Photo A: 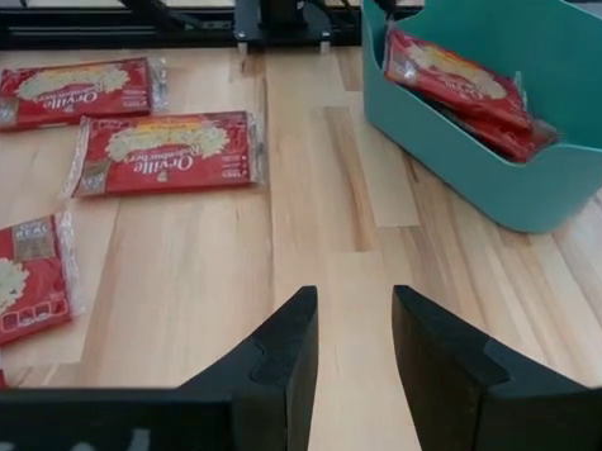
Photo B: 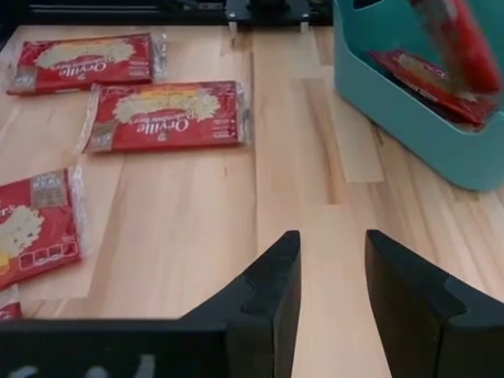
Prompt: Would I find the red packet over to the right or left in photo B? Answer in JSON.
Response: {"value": "left"}

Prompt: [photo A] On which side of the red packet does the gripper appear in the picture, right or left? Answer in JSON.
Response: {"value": "right"}

